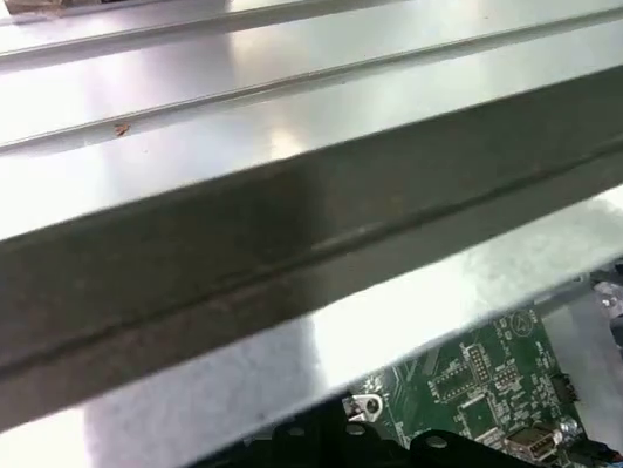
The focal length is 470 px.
If I'm looking through this camera, how far away is the spot at pixel (479, 429)? 21 cm
Report the depth value at the spot at pixel (436, 445). 11 cm
Is the spot at pixel (320, 81) out past 50 cm from the camera? No
What's the distance to the spot at pixel (569, 327) from the camera position? 25 cm
